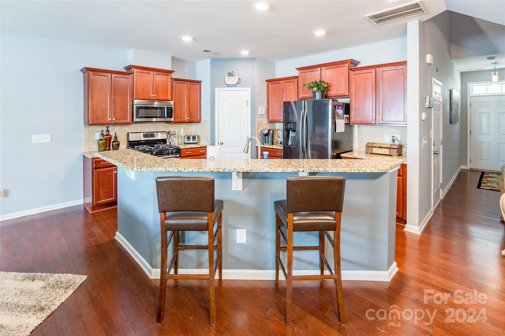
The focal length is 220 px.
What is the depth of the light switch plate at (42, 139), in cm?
350.0
